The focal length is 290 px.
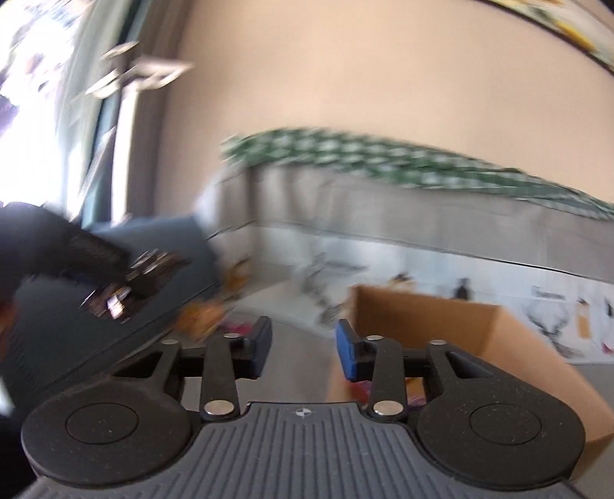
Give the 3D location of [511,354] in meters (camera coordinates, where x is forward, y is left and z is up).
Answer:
(0.342, -0.322, -0.151)

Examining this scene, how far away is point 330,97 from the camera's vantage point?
0.839 meters

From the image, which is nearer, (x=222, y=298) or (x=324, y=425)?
(x=324, y=425)

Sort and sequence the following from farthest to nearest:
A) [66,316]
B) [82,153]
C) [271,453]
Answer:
[82,153], [66,316], [271,453]

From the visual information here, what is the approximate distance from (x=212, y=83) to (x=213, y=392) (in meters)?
1.135

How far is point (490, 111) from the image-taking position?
0.732m

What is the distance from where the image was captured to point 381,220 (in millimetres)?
693

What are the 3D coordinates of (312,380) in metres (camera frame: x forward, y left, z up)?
(0.392, -0.011, -0.180)

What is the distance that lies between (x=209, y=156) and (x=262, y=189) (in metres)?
0.383

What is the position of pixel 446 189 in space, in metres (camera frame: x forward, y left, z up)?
(0.660, -0.365, 0.177)

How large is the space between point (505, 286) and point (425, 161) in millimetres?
397

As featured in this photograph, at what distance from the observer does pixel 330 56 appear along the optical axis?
0.814 meters

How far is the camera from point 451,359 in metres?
0.079

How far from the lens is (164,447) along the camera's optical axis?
4.1 centimetres

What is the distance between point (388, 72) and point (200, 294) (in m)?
0.890

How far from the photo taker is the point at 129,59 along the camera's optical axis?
543 mm

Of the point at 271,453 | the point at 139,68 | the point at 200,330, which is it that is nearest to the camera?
the point at 271,453

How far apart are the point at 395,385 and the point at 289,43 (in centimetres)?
111.7

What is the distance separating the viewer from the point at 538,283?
1.952 ft

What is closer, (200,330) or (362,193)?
(200,330)

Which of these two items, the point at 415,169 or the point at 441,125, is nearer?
the point at 415,169

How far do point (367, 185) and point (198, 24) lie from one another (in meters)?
1.028

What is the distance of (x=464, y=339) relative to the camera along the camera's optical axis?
435mm
